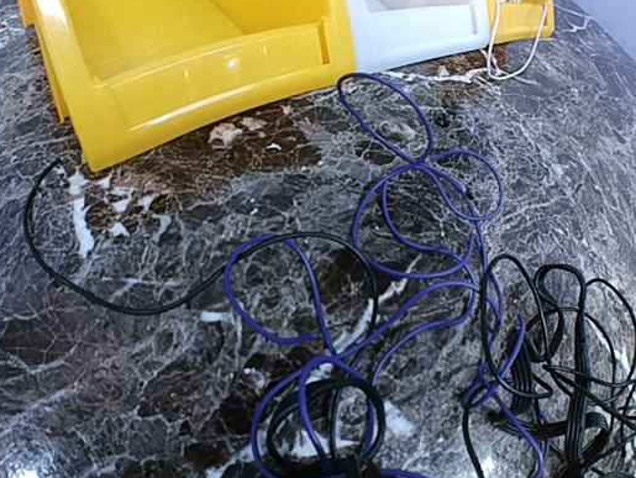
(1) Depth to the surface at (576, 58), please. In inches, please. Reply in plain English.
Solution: 14.0 in from the camera.
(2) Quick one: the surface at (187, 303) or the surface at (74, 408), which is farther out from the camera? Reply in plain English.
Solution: I'd go with the surface at (187, 303).
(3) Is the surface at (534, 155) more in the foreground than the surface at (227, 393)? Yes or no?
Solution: no
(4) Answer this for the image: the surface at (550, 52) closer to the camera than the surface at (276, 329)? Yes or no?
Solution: no
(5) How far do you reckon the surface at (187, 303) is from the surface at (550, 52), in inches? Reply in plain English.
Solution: About 15.3 in.
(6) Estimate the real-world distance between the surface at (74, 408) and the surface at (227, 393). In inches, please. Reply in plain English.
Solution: Roughly 2.0 in.
